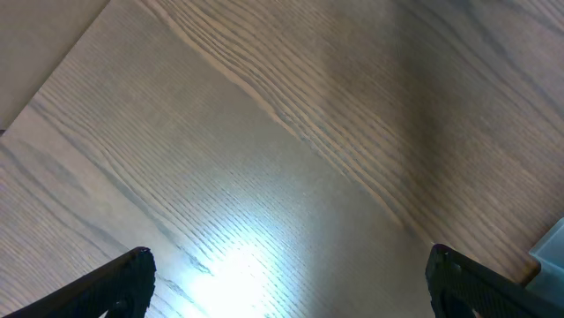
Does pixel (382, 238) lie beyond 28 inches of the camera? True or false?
False.

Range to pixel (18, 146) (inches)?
Pixel (18, 146) sits about 14.5 inches away.

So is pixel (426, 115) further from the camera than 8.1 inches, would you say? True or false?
True.

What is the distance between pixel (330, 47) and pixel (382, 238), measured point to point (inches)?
Close to 9.2 inches.

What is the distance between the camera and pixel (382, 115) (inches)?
It's roughly 13.3 inches from the lens.

